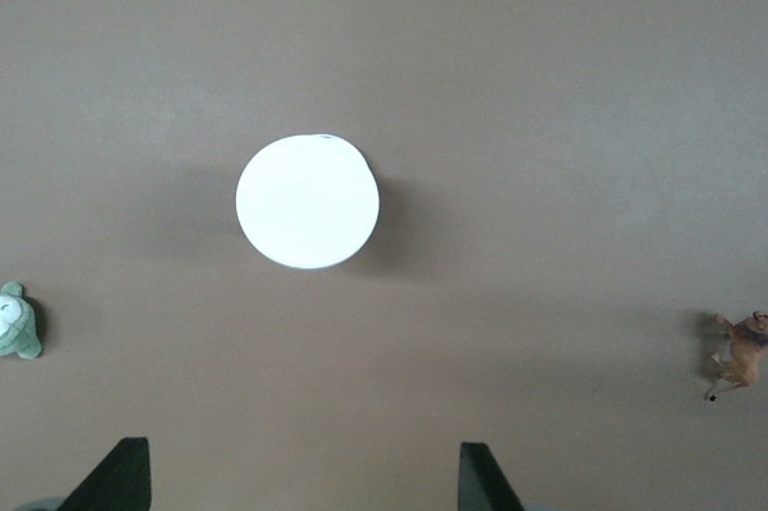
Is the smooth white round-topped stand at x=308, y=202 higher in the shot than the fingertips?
yes
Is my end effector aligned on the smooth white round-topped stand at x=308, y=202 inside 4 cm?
no
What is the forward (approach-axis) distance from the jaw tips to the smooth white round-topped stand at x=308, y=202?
266 mm
